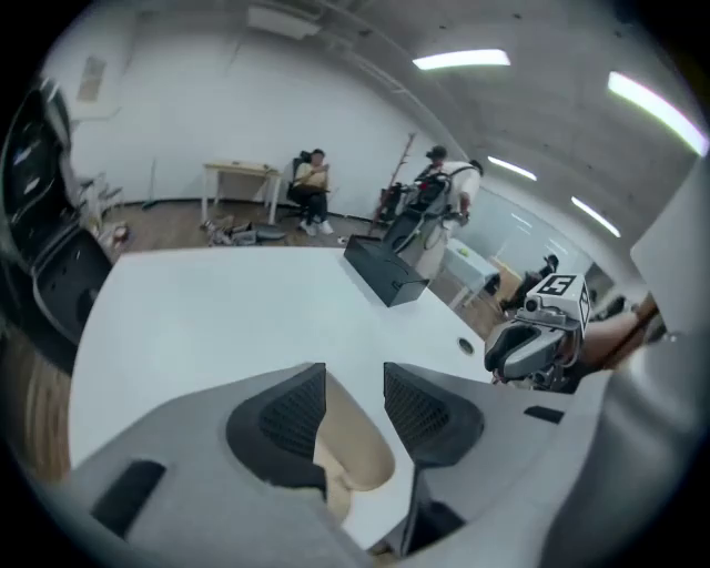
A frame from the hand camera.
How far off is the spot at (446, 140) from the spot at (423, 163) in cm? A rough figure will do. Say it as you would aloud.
ninety-two centimetres
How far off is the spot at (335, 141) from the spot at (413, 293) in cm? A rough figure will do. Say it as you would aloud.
three hundred twenty-nine centimetres
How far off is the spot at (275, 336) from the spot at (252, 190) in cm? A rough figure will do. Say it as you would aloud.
three hundred seventeen centimetres
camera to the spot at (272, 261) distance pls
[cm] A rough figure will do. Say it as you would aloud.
forty-two centimetres
